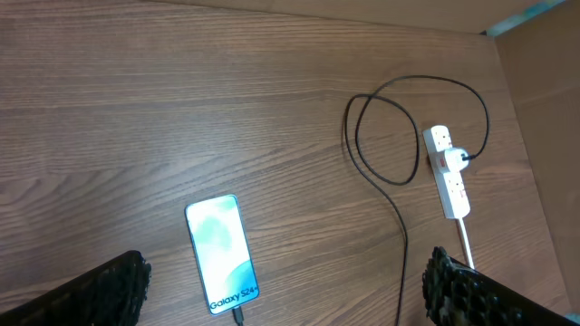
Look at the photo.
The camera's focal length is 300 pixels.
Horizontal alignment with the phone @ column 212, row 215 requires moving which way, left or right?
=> Left.
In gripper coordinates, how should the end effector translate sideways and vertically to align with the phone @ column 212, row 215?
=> Left: 115 millimetres / down: 186 millimetres.
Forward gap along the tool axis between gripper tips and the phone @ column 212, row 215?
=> Approximately 282 millimetres.
